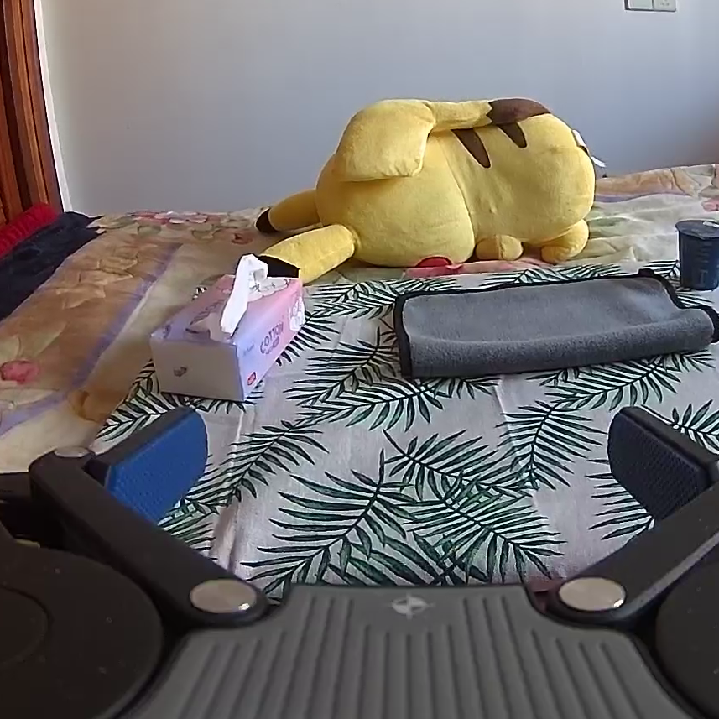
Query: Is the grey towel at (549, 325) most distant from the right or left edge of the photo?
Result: left
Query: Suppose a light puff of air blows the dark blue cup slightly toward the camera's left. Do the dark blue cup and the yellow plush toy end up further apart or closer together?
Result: closer together
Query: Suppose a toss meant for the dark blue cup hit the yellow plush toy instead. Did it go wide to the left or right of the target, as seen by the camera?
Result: left
